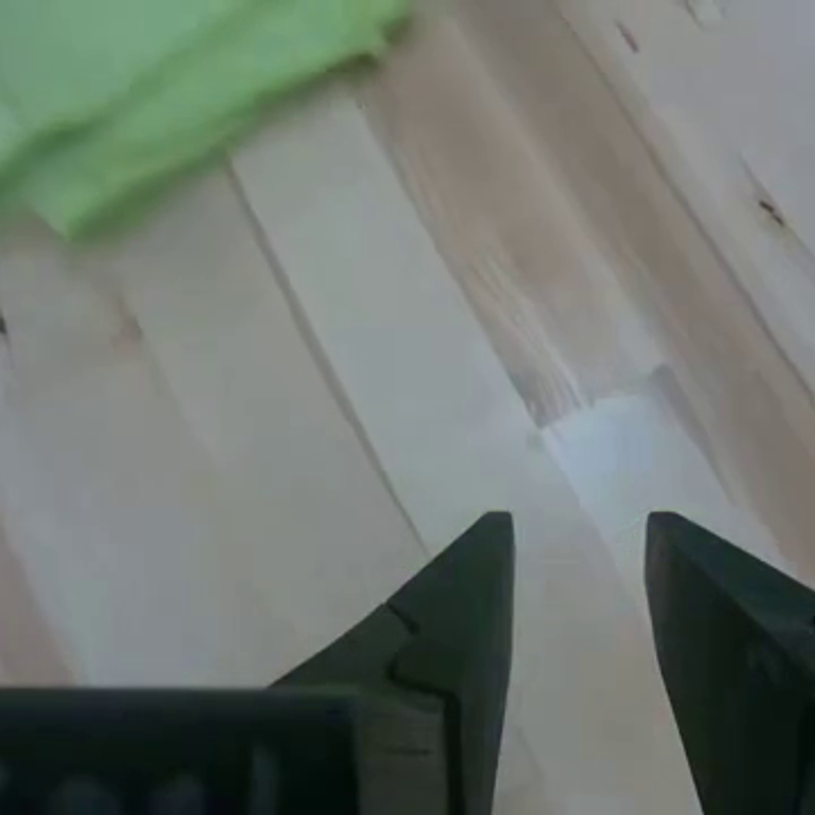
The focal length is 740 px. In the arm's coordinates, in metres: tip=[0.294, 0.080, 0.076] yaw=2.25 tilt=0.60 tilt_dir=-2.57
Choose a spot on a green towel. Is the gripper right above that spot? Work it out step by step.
Green towel: at (46, 103)
Spot straight below the gripper: (525, 561)
Offset right in the image ≈ -0.147 m
Offset up in the image ≈ 0.137 m
Image right, in the arm's axes = (cos(yaw), sin(yaw)) = (cos(2.25), sin(2.25)) = (-0.628, 0.778)
Image up, in the arm's axes = (-sin(yaw), cos(yaw)) = (-0.778, -0.628)
Move = offset right × image right + offset up × image up = -0.147 × (-0.628, 0.778) + 0.137 × (-0.778, -0.628) = (-0.014, -0.200) m
Goal = tip + move = (0.294, 0.080) + (-0.014, -0.200) = (0.280, -0.120) m
Length of the move = √((-0.014)² + (-0.200)²) = 0.200 m
Lined up (within 0.02 m)? 0.200 ≥ 0.02, so no
